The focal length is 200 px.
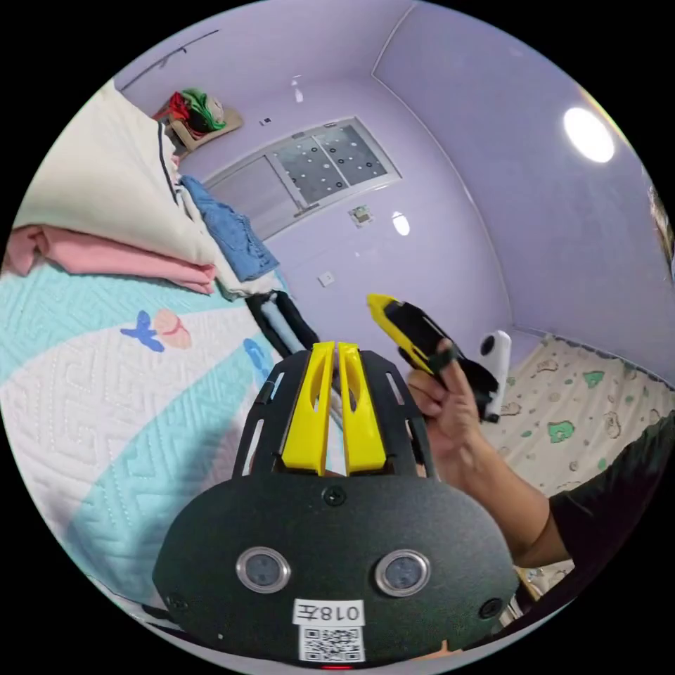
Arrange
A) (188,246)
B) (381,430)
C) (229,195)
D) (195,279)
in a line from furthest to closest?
1. (229,195)
2. (195,279)
3. (188,246)
4. (381,430)

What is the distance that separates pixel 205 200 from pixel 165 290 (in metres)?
0.43

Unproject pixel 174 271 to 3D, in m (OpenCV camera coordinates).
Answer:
(-0.246, -0.106, 0.219)

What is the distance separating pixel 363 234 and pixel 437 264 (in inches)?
35.13

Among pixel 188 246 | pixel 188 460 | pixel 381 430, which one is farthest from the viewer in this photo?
pixel 188 246

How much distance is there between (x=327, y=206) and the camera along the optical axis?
1.68 metres

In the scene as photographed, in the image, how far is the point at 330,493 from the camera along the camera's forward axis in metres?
0.05

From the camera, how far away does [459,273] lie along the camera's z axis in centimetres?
199.1

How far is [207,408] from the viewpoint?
0.20 meters

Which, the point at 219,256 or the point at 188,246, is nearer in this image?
the point at 188,246

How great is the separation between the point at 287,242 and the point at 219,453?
75.89 inches

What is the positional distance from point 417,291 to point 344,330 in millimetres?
898

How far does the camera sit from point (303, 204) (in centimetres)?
164.7

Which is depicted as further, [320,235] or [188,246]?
[320,235]

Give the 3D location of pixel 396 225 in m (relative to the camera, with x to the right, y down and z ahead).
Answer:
(0.593, -1.221, 1.790)

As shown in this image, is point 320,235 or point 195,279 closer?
point 195,279

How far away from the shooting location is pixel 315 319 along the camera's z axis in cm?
191.4

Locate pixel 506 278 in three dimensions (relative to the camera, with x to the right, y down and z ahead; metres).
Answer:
(2.253, -0.866, 2.008)

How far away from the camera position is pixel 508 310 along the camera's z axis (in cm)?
218.9

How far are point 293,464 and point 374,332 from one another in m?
2.00

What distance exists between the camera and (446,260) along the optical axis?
1936mm

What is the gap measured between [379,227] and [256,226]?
1.23m

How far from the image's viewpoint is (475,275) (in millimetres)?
2016
